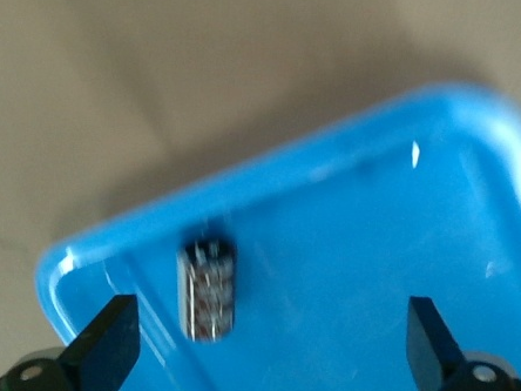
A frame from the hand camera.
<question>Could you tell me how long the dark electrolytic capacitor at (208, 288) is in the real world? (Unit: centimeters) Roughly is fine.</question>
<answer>Around 6 cm.</answer>
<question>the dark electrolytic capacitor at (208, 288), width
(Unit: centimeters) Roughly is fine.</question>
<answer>Around 3 cm.</answer>
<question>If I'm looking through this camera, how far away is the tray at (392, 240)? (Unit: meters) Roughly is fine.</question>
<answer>Around 0.22 m.</answer>
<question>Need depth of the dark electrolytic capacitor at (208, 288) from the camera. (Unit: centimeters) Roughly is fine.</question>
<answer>Around 23 cm.</answer>
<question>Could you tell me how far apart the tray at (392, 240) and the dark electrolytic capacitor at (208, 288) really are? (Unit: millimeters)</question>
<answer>Around 97 mm.</answer>
